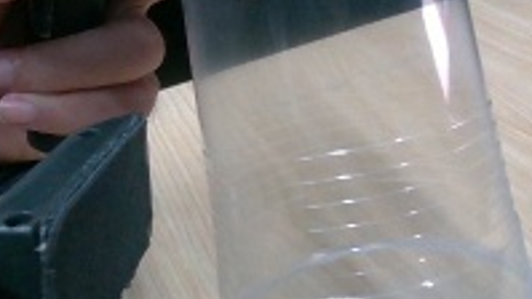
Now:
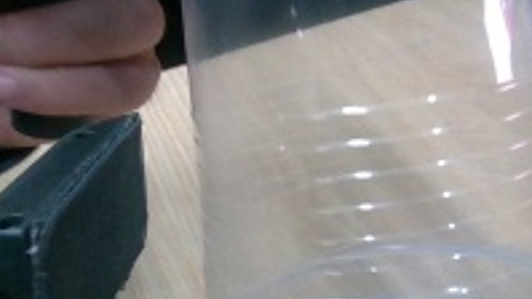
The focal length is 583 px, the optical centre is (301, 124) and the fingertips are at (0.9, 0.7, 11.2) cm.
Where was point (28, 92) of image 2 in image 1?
[45, 115]
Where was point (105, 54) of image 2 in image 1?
[113, 79]
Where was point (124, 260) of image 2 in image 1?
[129, 258]
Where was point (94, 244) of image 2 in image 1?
[101, 242]
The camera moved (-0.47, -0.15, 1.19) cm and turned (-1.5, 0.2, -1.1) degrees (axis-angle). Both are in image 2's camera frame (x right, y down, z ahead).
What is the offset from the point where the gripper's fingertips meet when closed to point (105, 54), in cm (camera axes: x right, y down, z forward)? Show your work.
Same point in image 1: (113, 79)
Lens distortion: small
Without the rotation = (113, 79) rotated by (1.5, -0.2, 1.1) degrees = (111, 60)
Shift in x = 111 - 105 = 6 px, too small to triangulate
Depth: about 17.4 cm
Right of the camera = (x - centre x) * depth / focal length = (105 - 301) * 17.4 / 583 = -5.8 cm
Down from the camera = (y - centre y) * depth / focal length = (54 - 124) * 17.4 / 583 = -2.1 cm
Offset = (right, down, depth) - fingertips = (-5.8, -2.1, 17.4) - (0.9, 0.7, 11.2) = (-6.7, -2.8, 6.2) cm
Would closing now pinch that exact spot? no
